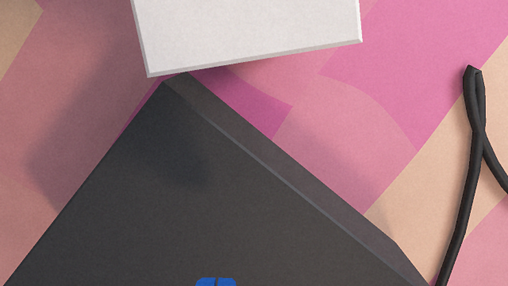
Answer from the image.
Looking at the image, how far left or right of the fingertips is pixel [20, 40]? Left: 9 cm.
Distance from the end of the fingers to pixel [130, 221], please. About 4 cm.
How far left/right must the TCP travel to sit in line with pixel [379, 90]? Right: 6 cm.
Report the distance the box at [207, 210] lies ahead of the fingertips along the gripper's heading. About 3 cm.
